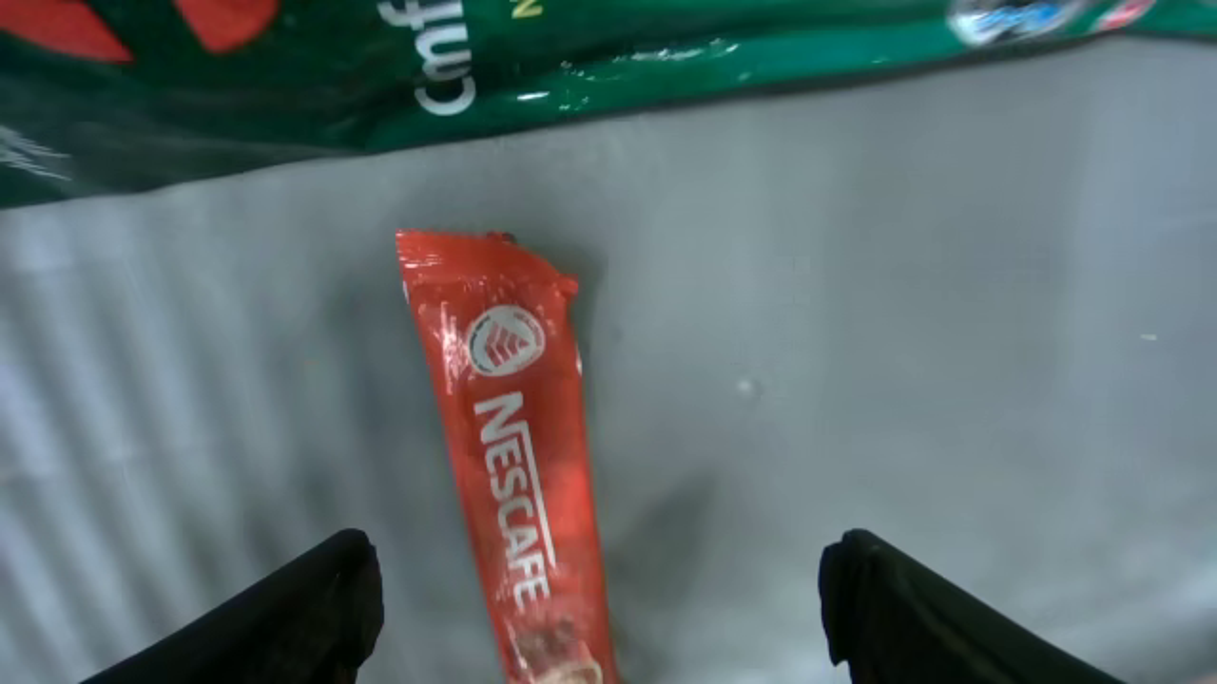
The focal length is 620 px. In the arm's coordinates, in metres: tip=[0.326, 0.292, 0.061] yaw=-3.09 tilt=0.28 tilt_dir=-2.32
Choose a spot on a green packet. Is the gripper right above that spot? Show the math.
Green packet: at (166, 92)
Where the gripper would land: (573, 466)
Error right in the picture: about -0.058 m
Error up in the picture: about 0.069 m
Picture right, in the arm's axes = (cos(yaw), sin(yaw)) = (cos(-3.09), sin(-3.09)) = (-0.999, -0.052)
Picture up, in the arm's axes = (-sin(yaw), cos(yaw)) = (0.052, -0.999)
Move = error right * picture right + error up * picture up = -0.058 * (-0.999, -0.052) + 0.069 * (0.052, -0.999) = (0.062, -0.066) m
Goal = tip + move = (0.326, 0.292) + (0.062, -0.066) = (0.388, 0.226) m
Distance to move = sqrt(0.062^2 + (-0.066)^2) = 0.091 m
Lined up (within 0.02 m)? 0.091 >= 0.02, so no
